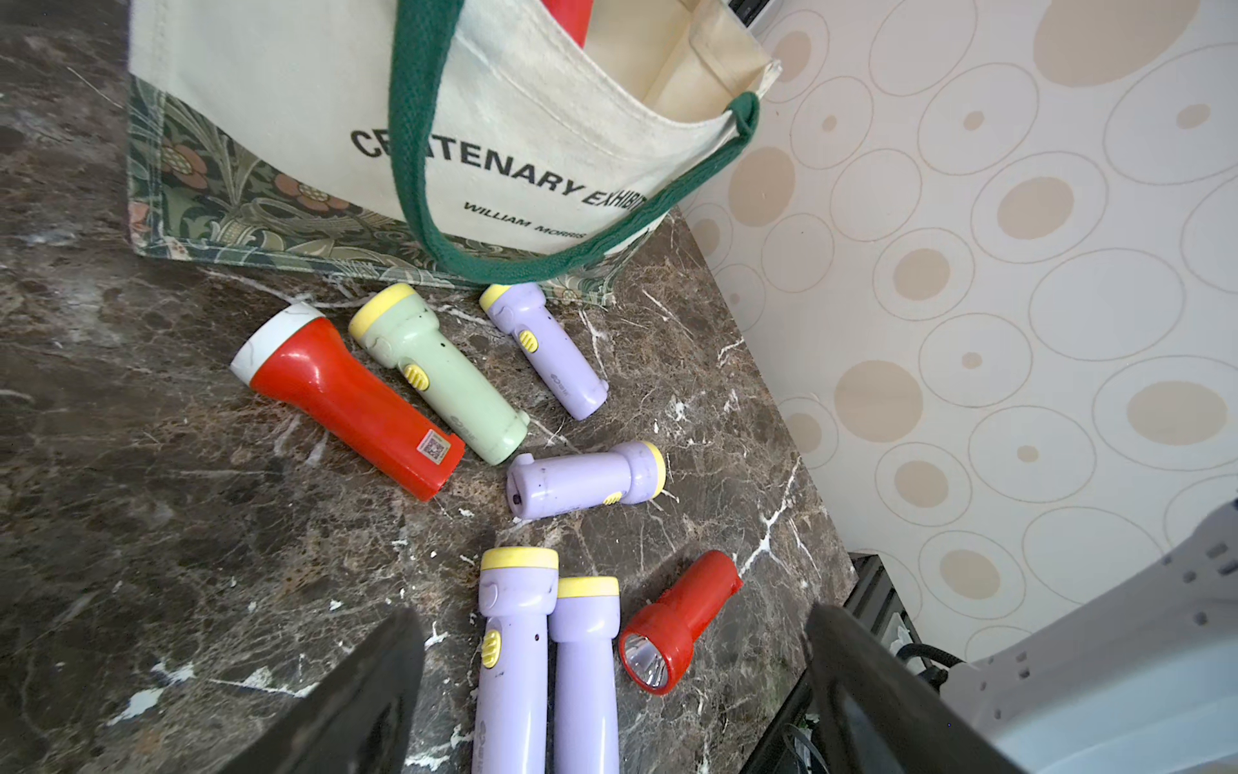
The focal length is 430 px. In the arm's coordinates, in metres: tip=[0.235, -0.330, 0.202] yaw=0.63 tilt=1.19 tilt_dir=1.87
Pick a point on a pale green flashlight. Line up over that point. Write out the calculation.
Pale green flashlight: pixel (443, 382)
Where the gripper would land: (374, 672)
Offset right in the picture ≈ -0.010 m, after correcting for the viewing angle (in raw pixels, the point is right of the landing spot)
Offset up in the picture ≈ 0.142 m
Picture right, in the arm's axes = (cos(yaw), sin(yaw)) = (cos(0.63), sin(0.63)) = (0.808, 0.589)
Picture up, in the arm's axes = (-sin(yaw), cos(yaw)) = (-0.589, 0.808)
Move = offset right × picture right + offset up × picture up = -0.010 × (0.808, 0.589) + 0.142 × (-0.589, 0.808) = (-0.092, 0.109) m
Target = tip + move = (0.235, -0.330) + (-0.092, 0.109) = (0.143, -0.221) m
Distance to move = √((-0.092)² + 0.109²) = 0.143 m
Lined up before moving (within 0.02 m)? 0.143 ≥ 0.02, so no
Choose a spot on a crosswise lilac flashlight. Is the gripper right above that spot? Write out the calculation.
Crosswise lilac flashlight: pixel (583, 476)
Where the gripper would land: (374, 672)
Offset right in the picture ≈ 0.094 m
Offset up in the picture ≈ 0.110 m
Picture right, in the arm's axes = (cos(yaw), sin(yaw)) = (cos(0.63), sin(0.63)) = (0.808, 0.589)
Picture up, in the arm's axes = (-sin(yaw), cos(yaw)) = (-0.589, 0.808)
Move = offset right × picture right + offset up × picture up = 0.094 × (0.808, 0.589) + 0.110 × (-0.589, 0.808) = (0.011, 0.144) m
Target = tip + move = (0.235, -0.330) + (0.011, 0.144) = (0.246, -0.186) m
Distance to move = √(0.011² + 0.144²) = 0.144 m
Lined up (within 0.02 m)? 0.144 ≥ 0.02, so no
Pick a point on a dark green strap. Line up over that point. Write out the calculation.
Dark green strap: pixel (412, 133)
Where the gripper would land: (374, 672)
Offset right in the picture ≈ -0.073 m, after correcting for the viewing angle (in raw pixels, the point is right of the landing spot)
Offset up in the picture ≈ 0.148 m
Picture right, in the arm's axes = (cos(yaw), sin(yaw)) = (cos(0.63), sin(0.63)) = (0.808, 0.589)
Picture up, in the arm's axes = (-sin(yaw), cos(yaw)) = (-0.589, 0.808)
Move = offset right × picture right + offset up × picture up = -0.073 × (0.808, 0.589) + 0.148 × (-0.589, 0.808) = (-0.146, 0.077) m
Target = tip + move = (0.235, -0.330) + (-0.146, 0.077) = (0.089, -0.253) m
Distance to move = √((-0.146)² + 0.077²) = 0.165 m
Lined up before moving (within 0.02 m)? 0.165 ≥ 0.02, so no
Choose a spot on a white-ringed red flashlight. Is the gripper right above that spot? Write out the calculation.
White-ringed red flashlight: pixel (348, 394)
Where the gripper would land: (374, 672)
Offset right in the picture ≈ -0.055 m
Offset up in the picture ≈ 0.116 m
Picture right, in the arm's axes = (cos(yaw), sin(yaw)) = (cos(0.63), sin(0.63)) = (0.808, 0.589)
Picture up, in the arm's axes = (-sin(yaw), cos(yaw)) = (-0.589, 0.808)
Move = offset right × picture right + offset up × picture up = -0.055 × (0.808, 0.589) + 0.116 × (-0.589, 0.808) = (-0.113, 0.061) m
Target = tip + move = (0.235, -0.330) + (-0.113, 0.061) = (0.122, -0.269) m
Distance to move = √((-0.113)² + 0.061²) = 0.128 m
Lined up (within 0.02 m)? 0.128 ≥ 0.02, so no
